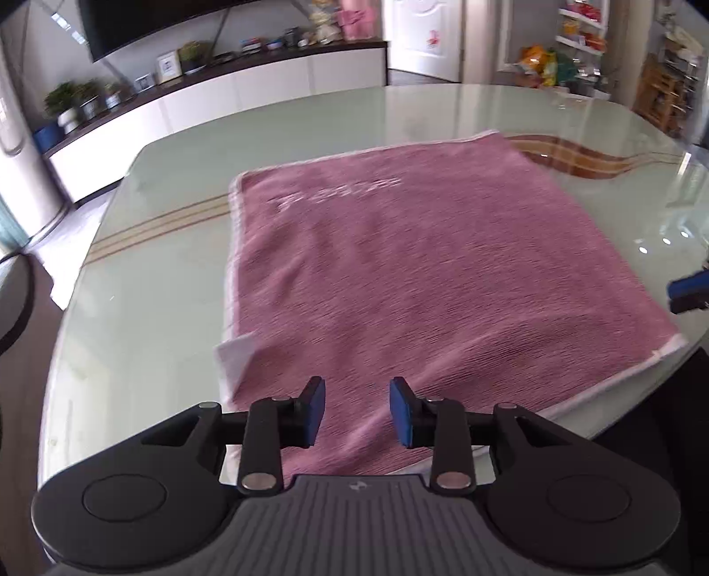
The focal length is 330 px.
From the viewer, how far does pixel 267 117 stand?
47.7 centimetres

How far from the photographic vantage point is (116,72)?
3.651 ft

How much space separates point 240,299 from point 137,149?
1667 mm

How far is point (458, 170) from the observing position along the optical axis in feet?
1.063

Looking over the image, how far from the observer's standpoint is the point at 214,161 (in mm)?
392

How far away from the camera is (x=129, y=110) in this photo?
1118 mm

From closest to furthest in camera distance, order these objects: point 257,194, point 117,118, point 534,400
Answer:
point 534,400 → point 257,194 → point 117,118

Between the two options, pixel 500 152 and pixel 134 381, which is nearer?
pixel 134 381

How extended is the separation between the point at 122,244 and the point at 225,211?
0.424 feet

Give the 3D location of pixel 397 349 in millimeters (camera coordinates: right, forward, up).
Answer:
(24, 197, -25)

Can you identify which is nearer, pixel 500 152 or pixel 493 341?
pixel 493 341

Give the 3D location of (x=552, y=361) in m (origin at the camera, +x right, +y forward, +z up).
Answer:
(0.123, 0.182, -0.034)

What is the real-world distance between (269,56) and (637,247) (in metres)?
1.624

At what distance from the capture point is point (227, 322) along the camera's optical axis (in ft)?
0.739

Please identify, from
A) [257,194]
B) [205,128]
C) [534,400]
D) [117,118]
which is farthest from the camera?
[117,118]

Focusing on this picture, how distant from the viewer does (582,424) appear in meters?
0.163

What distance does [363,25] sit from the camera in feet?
4.112

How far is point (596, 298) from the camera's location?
8.24 inches

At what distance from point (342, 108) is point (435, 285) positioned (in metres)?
0.404

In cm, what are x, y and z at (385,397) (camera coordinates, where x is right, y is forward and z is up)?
(1.6, 17.9, -4.9)

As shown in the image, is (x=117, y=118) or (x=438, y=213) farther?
(x=117, y=118)

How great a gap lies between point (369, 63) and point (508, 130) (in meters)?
1.303

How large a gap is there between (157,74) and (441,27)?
6.370 ft
